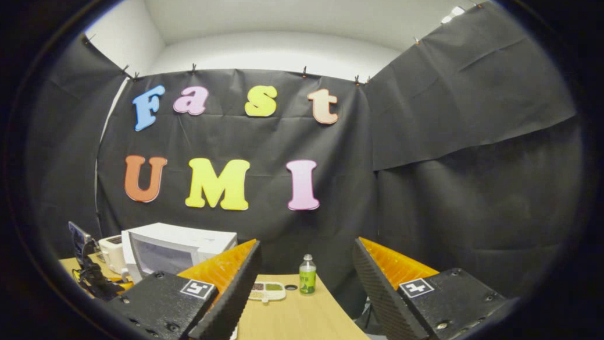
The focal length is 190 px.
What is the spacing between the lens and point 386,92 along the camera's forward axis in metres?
0.94

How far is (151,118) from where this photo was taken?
2.685 feet

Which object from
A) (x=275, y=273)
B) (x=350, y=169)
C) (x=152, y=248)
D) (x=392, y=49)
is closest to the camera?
(x=152, y=248)

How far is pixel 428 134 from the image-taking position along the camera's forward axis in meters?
0.67

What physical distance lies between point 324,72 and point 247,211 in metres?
1.17

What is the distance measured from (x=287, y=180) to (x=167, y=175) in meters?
0.68

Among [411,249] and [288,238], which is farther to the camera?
[288,238]

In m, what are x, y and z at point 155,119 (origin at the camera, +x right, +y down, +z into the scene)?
(-0.883, -0.341, 0.831)

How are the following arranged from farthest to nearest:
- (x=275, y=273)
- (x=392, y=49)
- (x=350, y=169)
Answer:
(x=392, y=49) → (x=350, y=169) → (x=275, y=273)

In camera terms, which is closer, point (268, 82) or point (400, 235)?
point (400, 235)

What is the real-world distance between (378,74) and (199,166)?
127.2 cm

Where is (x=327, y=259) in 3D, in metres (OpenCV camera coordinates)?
(0.140, 0.556, 0.905)

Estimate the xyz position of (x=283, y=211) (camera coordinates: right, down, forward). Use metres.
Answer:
(-0.092, 0.233, 0.907)

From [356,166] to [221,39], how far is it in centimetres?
210.6

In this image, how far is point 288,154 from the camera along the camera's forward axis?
0.98 meters

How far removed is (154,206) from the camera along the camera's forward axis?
77.2 cm

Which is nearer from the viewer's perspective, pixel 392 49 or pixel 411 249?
pixel 411 249

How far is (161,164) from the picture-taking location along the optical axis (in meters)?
0.82

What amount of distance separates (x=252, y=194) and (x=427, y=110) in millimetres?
962

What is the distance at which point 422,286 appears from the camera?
62mm

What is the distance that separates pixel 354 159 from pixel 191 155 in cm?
91.5

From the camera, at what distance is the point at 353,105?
43.46 inches

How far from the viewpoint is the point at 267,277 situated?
0.73 m
